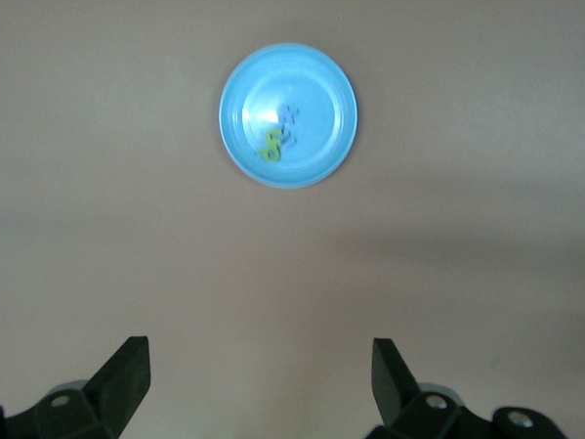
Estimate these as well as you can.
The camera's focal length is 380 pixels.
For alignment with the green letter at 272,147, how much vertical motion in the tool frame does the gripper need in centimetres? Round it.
up: 13
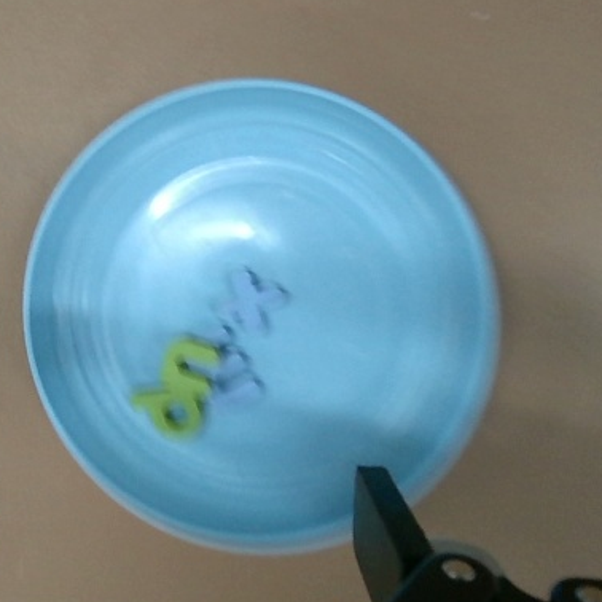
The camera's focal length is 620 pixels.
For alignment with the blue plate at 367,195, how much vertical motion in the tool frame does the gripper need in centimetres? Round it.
up: 8
